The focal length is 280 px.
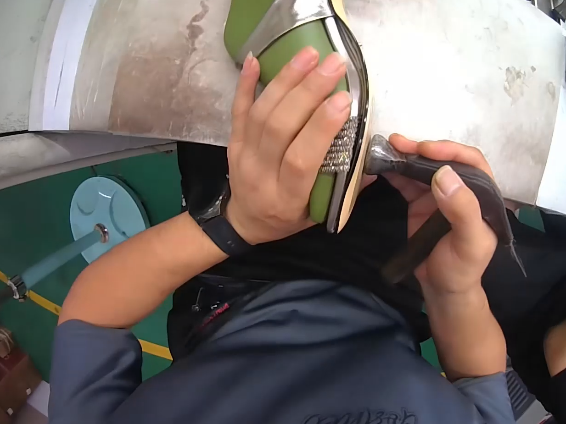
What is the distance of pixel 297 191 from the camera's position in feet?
0.571

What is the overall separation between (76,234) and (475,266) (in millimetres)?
1383

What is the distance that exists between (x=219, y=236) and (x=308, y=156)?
0.413 ft

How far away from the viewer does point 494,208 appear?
0.501 feet

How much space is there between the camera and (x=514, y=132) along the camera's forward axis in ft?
0.699

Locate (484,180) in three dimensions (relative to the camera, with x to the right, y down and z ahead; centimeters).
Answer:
(13.0, -2.1, 15.0)

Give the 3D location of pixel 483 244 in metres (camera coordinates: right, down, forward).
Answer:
(0.133, 0.023, 0.154)

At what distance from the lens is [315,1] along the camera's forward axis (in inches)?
6.29

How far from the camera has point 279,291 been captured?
32.1 centimetres

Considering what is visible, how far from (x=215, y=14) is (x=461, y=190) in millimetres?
246

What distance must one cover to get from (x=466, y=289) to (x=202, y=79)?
0.932ft

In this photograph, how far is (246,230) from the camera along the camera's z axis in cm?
24.1

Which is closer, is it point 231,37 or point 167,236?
point 231,37

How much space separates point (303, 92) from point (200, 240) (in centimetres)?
15.8

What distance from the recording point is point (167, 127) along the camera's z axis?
0.237 metres

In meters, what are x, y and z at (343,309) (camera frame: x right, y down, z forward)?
(0.066, 0.109, 0.298)

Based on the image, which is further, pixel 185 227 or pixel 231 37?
pixel 185 227

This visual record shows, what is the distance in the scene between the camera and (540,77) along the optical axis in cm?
18.7

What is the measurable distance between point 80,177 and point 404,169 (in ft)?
4.178

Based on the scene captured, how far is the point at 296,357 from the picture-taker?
0.746 ft
